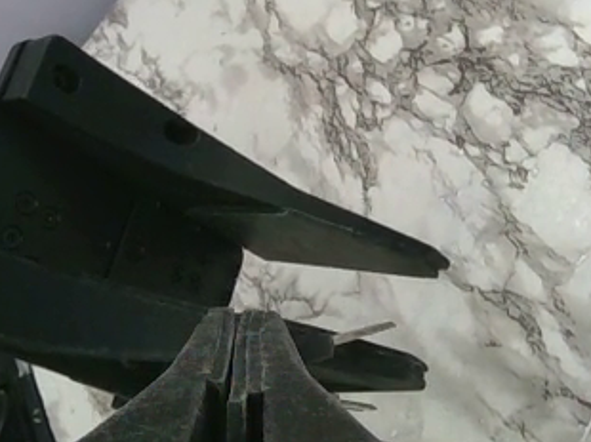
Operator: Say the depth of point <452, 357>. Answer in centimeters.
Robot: 37.0 cm.
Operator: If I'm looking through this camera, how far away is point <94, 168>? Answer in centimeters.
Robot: 19.9 cm.
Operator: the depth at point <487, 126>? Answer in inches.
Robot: 15.7 in.
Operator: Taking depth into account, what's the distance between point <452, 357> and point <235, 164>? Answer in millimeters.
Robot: 211 mm.
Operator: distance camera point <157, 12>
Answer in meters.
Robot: 0.626 m.
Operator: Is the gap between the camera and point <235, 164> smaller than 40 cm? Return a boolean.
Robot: True
